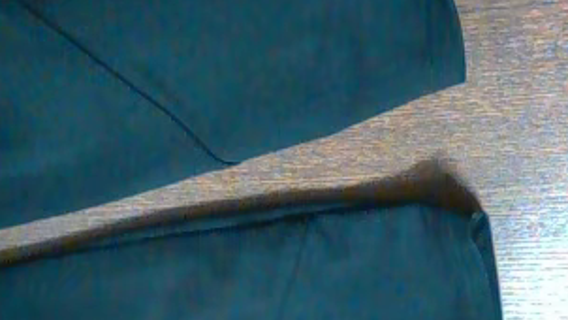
Operator: How far does the camera sit from the surface at (550, 29)?
A) 40.4 cm B) 56.7 cm C) 20.5 cm D) 28.7 cm
Robot: C
Operator: Taking 20 cm as the threshold, is the surface at (175, 208) beyond it from the camera?
A) Yes B) No
Robot: A
Operator: What's the z-distance of the surface at (403, 249) from the camera?
A) 22.9 cm B) 6.4 cm C) 15.0 cm D) 9.8 cm
Robot: A
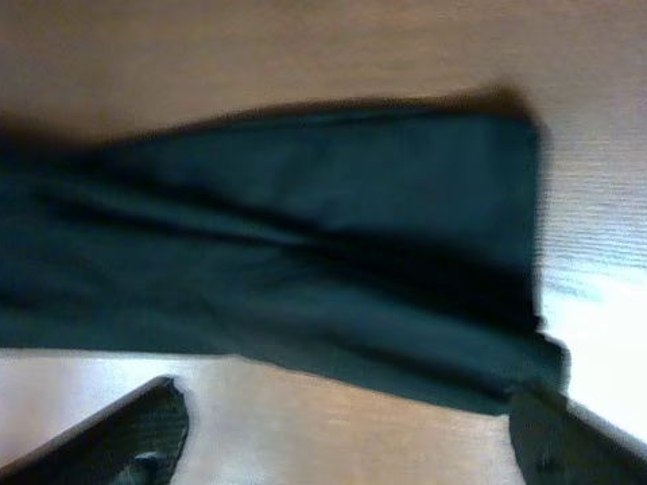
Operator: How far does the camera sit from the surface at (334, 90)?
A) 70.2 cm B) 20.7 cm C) 38.1 cm
Robot: B
Operator: Taking 15 cm as the threshold, is the surface at (177, 276) beyond it from the camera?
A) No B) Yes
Robot: B
Operator: What's the z-distance of the surface at (278, 229) from the camera?
A) 4.4 cm B) 13.7 cm C) 7.7 cm D) 24.3 cm
Robot: D
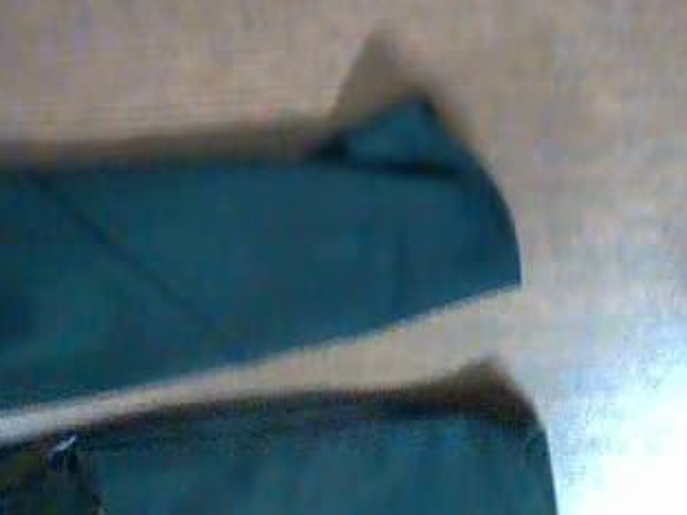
Operator: How far does the camera sit from the surface at (494, 441)?
A) 7.3 cm B) 13.1 cm C) 23.7 cm
Robot: C
Operator: Taking 40 cm as the threshold, is the surface at (500, 73) beyond it from the camera?
A) Yes B) No
Robot: B
Operator: What's the z-distance of the surface at (619, 445) from the camera?
A) 15.9 cm B) 33.8 cm C) 49.4 cm D) 23.2 cm
Robot: D
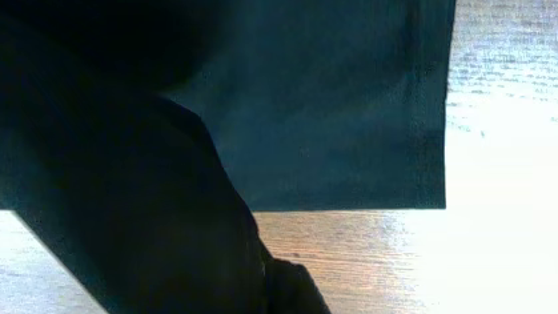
Operator: How far does the camera sit from the surface at (204, 89)?
A) 27.7 cm B) 11.3 cm C) 43.3 cm D) 17.7 cm
Robot: D
Operator: Taking 20 cm as the threshold, is the surface at (211, 67) beyond it from the camera?
A) No B) Yes
Robot: A
Operator: What's the z-distance of the surface at (57, 35) from the camera?
A) 34.2 cm B) 17.4 cm
Robot: B
